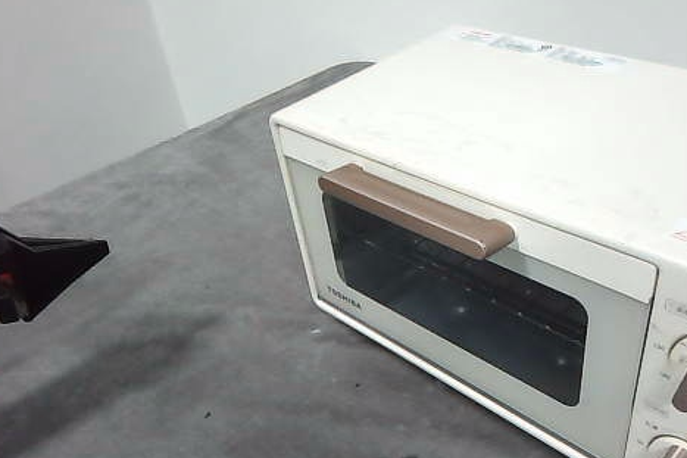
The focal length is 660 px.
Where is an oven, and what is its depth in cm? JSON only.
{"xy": [556, 252], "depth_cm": 35.0}
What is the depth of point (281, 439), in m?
0.508
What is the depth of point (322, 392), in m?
0.540
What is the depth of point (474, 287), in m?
0.429
